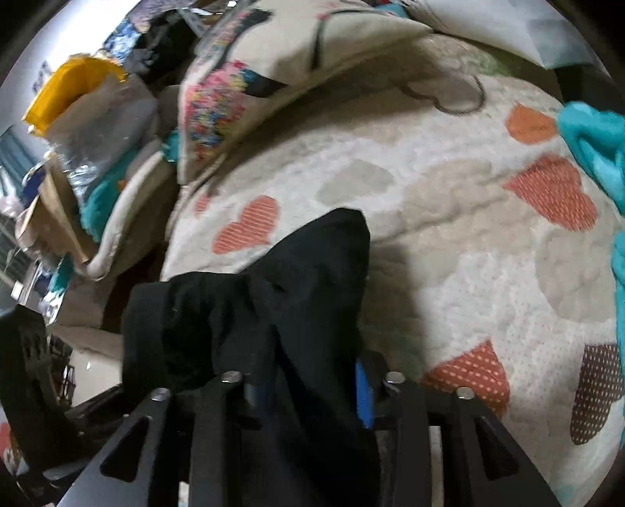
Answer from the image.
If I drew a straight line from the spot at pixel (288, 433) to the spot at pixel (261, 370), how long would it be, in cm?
3.7
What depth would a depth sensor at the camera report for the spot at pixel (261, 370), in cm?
8.5
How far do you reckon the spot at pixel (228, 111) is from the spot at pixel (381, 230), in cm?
22.8
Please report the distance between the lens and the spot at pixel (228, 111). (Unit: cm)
23.4
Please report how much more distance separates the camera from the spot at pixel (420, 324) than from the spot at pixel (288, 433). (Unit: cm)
5.1
